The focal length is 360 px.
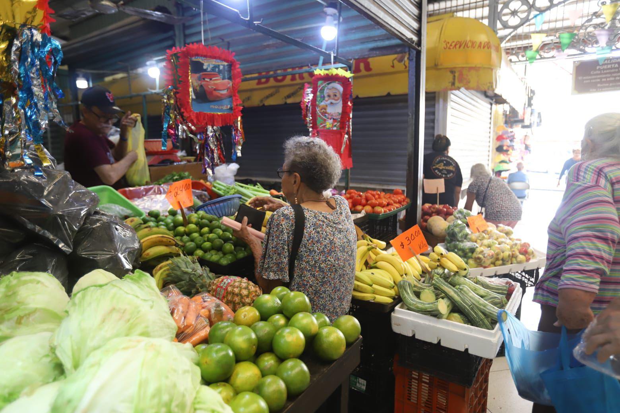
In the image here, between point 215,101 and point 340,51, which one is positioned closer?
point 215,101

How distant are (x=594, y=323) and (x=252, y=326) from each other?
149cm

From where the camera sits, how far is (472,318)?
2.37 m

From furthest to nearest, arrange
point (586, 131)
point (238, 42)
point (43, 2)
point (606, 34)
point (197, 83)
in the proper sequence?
point (606, 34)
point (238, 42)
point (197, 83)
point (586, 131)
point (43, 2)

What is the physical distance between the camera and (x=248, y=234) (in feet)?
8.63

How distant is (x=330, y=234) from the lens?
2.22m

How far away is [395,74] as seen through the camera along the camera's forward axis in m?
6.62

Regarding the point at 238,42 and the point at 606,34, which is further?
the point at 606,34

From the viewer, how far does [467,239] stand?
3865mm

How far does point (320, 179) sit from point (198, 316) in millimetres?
1187

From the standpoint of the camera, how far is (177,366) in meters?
0.74

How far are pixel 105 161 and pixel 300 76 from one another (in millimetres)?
4718

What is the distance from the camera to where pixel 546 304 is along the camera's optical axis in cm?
241

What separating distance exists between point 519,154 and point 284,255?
1870 cm

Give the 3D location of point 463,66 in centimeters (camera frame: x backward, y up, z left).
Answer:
(-621, 240, -264)

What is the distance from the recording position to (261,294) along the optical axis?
2.18 meters

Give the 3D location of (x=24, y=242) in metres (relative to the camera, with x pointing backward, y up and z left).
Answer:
(-1.55, -0.15, 1.22)

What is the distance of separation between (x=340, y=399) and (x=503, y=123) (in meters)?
16.3

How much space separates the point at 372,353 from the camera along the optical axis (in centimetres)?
270

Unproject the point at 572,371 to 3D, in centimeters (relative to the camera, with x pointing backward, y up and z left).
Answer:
(-178, -81, -130)

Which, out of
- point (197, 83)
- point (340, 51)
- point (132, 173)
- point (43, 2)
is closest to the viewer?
point (43, 2)

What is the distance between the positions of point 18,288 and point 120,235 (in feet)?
2.84

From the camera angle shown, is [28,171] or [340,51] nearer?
[28,171]
